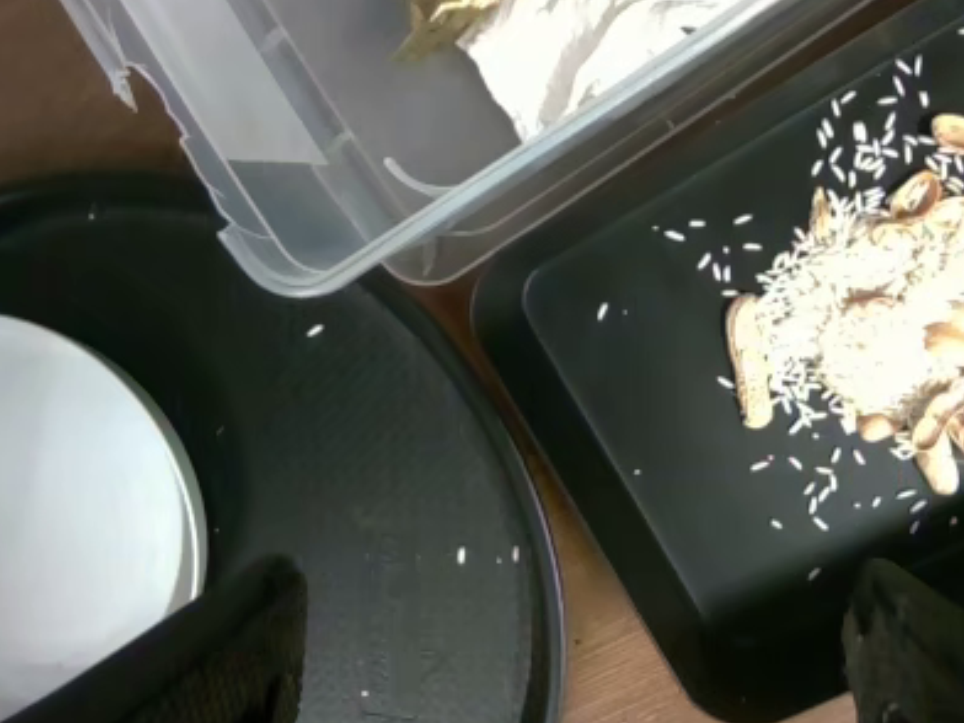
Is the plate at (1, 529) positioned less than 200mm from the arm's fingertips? no
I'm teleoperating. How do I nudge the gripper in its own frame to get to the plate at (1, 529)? left: 254mm, then down: 165mm, then forward: 204mm
